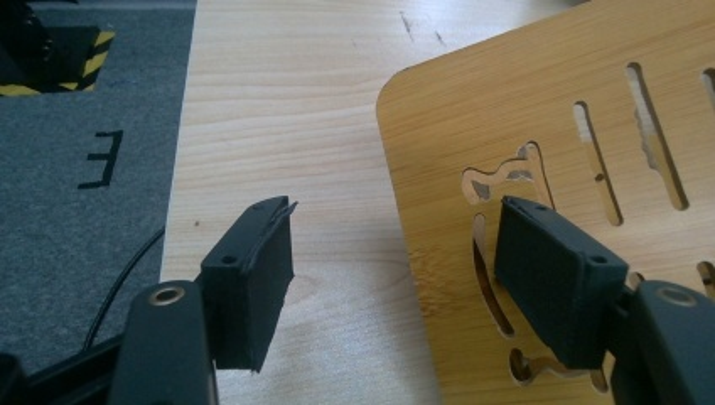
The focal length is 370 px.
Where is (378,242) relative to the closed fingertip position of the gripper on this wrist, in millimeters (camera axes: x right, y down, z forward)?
(-1, 10, 45)

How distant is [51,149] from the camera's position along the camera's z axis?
96.9cm

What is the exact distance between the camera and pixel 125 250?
2.687 ft

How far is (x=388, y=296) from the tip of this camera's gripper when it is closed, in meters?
0.04

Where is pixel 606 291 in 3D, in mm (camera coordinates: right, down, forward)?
(43, 16, 64)

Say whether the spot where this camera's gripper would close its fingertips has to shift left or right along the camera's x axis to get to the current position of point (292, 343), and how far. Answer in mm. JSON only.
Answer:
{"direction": "left", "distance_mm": 33}

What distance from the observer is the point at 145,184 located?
0.93 metres

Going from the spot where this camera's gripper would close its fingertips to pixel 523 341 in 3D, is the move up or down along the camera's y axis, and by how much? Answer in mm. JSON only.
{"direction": "down", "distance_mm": 28}

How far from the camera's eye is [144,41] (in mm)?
1267

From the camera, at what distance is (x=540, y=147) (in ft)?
0.32

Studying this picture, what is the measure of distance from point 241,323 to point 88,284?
909mm

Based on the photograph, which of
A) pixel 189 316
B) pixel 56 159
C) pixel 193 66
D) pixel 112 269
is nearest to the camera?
pixel 189 316

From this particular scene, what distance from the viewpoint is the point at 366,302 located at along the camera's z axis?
0.14m

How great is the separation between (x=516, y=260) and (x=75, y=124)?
1283 millimetres

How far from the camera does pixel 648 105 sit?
0.09 m

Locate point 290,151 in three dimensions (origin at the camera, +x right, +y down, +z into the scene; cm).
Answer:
(-3.4, -2.6, 18.6)

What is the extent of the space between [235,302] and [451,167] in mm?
70

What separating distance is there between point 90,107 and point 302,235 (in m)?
1.23

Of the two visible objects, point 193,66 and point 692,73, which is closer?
point 692,73

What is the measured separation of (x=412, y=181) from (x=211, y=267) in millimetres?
65

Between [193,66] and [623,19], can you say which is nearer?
[623,19]

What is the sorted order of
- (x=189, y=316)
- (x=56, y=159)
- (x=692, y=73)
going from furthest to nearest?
(x=56, y=159) → (x=692, y=73) → (x=189, y=316)

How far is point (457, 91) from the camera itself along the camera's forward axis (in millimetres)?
106

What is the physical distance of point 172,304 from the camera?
0.05 metres

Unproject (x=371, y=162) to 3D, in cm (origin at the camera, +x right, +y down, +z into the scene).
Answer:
(0.7, -2.0, 18.5)

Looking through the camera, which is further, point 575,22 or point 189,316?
point 575,22
